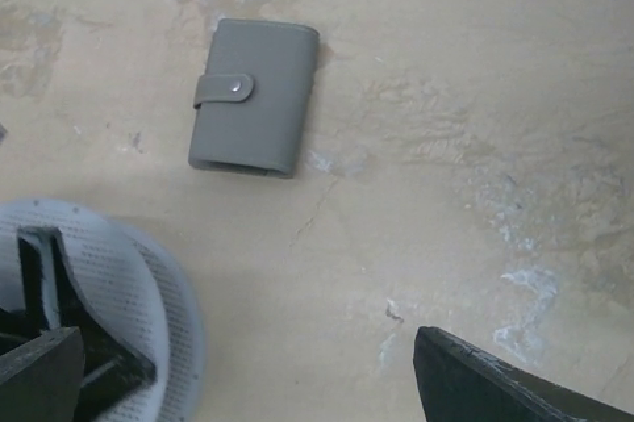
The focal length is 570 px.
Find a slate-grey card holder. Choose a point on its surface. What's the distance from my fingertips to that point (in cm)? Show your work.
Where the fingertips would meet: at (245, 347), depth ≈ 14.8 cm
Slate-grey card holder: at (255, 80), depth ≈ 39.1 cm
Ahead = object depth - fingertip depth = 39.1 - 14.8 = 24.3 cm
Right of the fingertips ≈ 0.4 cm
Down from the fingertips ≈ -13.9 cm
Distance = √(ahead² + right² + down²) = √(24.3² + 0.4² + (-13.9)²) = 28.0 cm
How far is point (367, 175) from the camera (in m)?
0.386
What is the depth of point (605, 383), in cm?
33.2
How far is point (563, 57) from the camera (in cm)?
36.6
